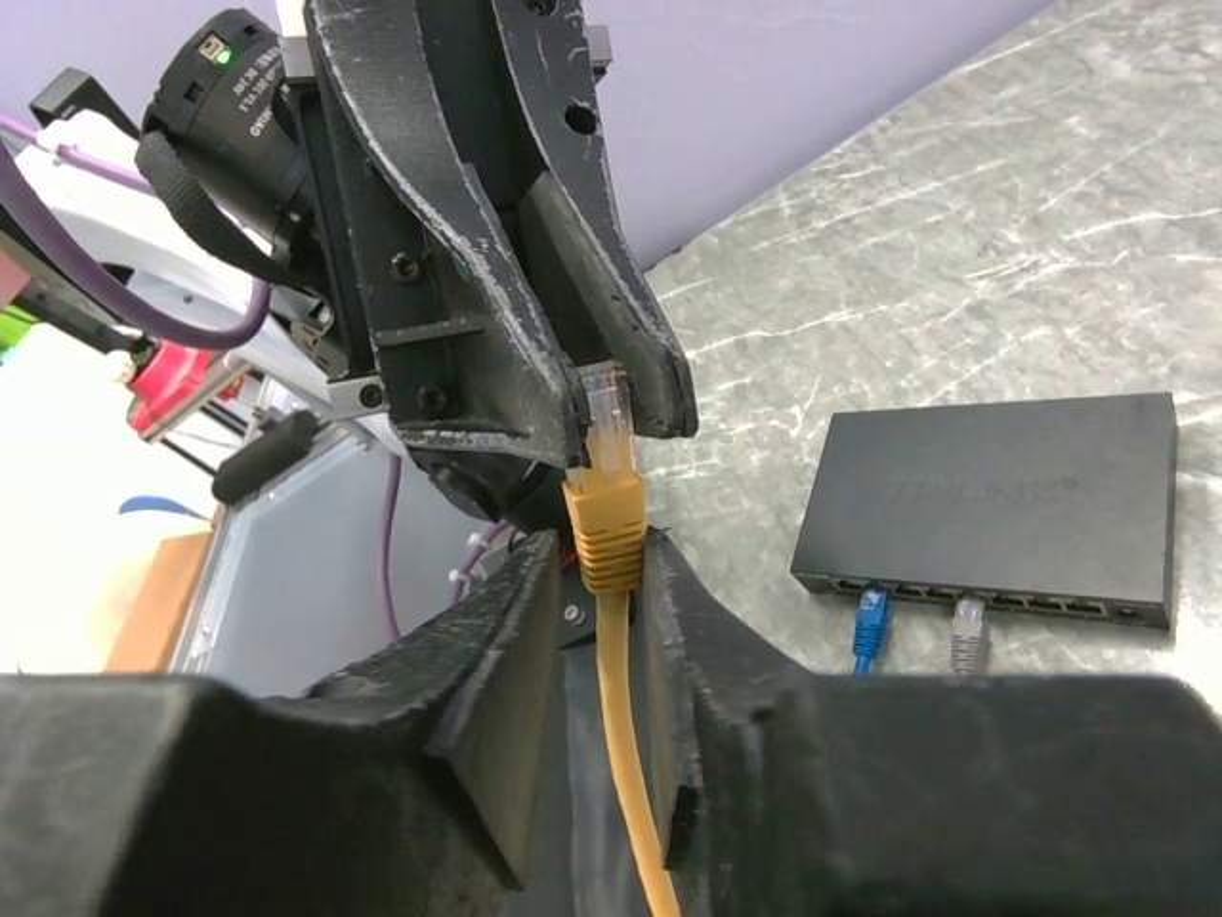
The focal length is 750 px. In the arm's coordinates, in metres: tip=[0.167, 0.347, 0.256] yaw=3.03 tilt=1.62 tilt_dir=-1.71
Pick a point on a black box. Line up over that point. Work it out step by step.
Black box: at (1028, 505)
Where the gripper would land: (958, 847)
Error right in the picture ≈ 0.074 m
Error up in the picture ≈ 0.122 m
Picture right, in the arm's axes = (cos(yaw), sin(yaw)) = (cos(3.03), sin(3.03)) = (-0.994, 0.111)
Picture up, in the arm's axes = (-sin(yaw), cos(yaw)) = (-0.111, -0.994)
Move = error right · picture right + error up · picture up = 0.074 · (-0.994, 0.111) + 0.122 · (-0.111, -0.994) = (-0.087, -0.113) m
Goal = tip + move = (0.167, 0.347) + (-0.087, -0.113) = (0.080, 0.234) m
Distance to move = √((-0.087)² + (-0.113)²) = 0.143 m
Lined up before moving (within 0.02 m)? 0.143 ≥ 0.02, so no
